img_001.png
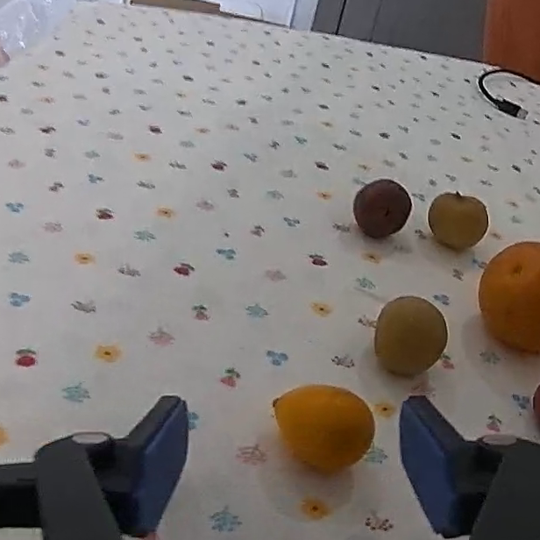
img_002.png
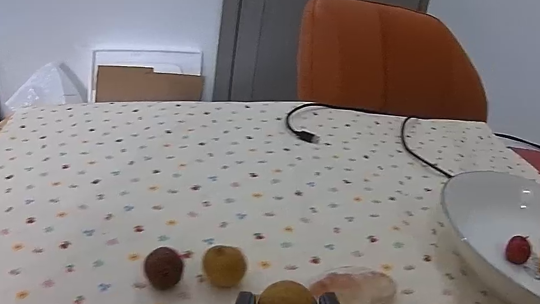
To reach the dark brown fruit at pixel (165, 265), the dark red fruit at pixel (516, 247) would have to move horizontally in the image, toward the left.
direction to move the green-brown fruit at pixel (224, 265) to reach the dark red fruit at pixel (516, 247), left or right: right
